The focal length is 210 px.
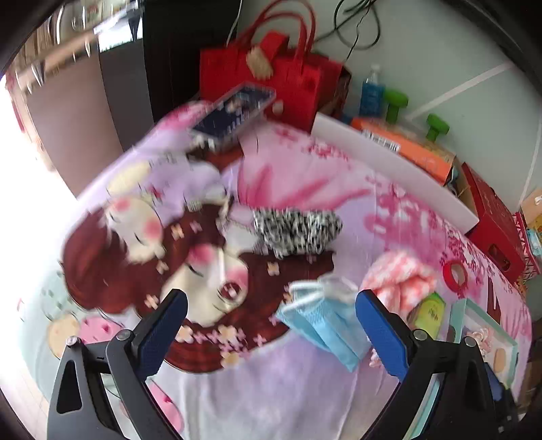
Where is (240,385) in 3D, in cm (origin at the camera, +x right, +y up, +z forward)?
(-2.6, -13.0, 14.2)

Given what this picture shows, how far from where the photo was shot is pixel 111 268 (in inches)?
6.81

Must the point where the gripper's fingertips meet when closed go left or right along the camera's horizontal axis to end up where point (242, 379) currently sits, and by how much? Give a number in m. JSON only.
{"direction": "left", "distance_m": 0.023}

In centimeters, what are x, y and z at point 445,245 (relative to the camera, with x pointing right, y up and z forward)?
(29.4, -2.1, 25.8)

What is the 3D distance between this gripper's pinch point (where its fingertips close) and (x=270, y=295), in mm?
64

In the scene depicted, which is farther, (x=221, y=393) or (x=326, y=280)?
(x=326, y=280)

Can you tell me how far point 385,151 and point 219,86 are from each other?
14.69 inches

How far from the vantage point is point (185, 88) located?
15.81 inches

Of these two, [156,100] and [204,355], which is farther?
[156,100]

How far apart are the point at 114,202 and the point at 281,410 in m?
0.28

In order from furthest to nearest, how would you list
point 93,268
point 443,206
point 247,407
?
point 443,206
point 93,268
point 247,407

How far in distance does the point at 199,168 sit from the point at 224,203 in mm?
68

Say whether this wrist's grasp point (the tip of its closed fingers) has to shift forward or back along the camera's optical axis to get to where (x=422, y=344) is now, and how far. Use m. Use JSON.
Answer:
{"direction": "back", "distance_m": 0.074}

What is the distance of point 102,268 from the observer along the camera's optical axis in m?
0.17

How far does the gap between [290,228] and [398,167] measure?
0.27 metres

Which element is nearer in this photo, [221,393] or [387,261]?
[221,393]

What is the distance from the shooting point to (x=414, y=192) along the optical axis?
1.055 ft

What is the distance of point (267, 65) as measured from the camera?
0.31 metres

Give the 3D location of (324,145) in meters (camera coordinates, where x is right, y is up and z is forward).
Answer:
(0.097, 0.156, 0.337)

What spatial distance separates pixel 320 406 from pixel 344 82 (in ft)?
2.08

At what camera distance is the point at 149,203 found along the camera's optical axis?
208 millimetres

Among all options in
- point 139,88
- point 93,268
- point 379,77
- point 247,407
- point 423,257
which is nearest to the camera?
point 247,407

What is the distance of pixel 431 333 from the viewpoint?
6.36 inches

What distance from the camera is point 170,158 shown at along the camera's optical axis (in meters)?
0.25

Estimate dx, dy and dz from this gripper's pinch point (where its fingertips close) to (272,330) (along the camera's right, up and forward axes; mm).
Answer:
(2, -52, 42)

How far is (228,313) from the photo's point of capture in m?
0.18

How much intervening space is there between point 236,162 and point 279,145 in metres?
0.08
